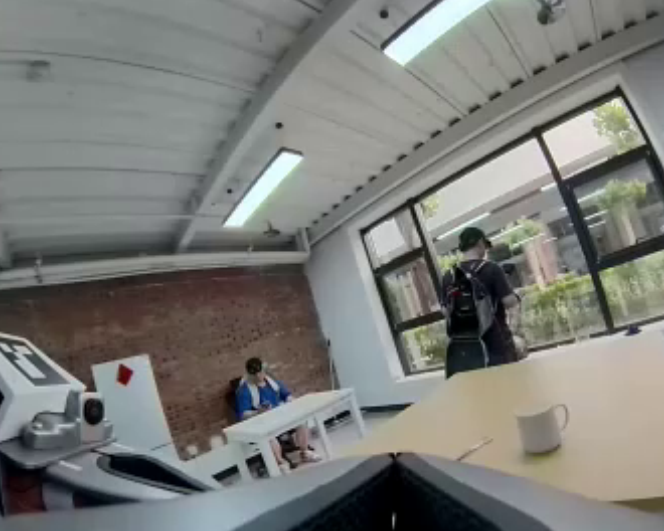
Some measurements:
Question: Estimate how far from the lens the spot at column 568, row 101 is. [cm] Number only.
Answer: 201.3

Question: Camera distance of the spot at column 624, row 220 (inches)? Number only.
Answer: 73.0

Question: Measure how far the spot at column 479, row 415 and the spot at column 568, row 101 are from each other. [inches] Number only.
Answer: 109.8

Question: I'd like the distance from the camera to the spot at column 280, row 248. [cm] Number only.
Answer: 456.2

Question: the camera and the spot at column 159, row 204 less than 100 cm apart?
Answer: no

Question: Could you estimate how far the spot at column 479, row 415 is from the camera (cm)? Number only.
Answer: 75.8

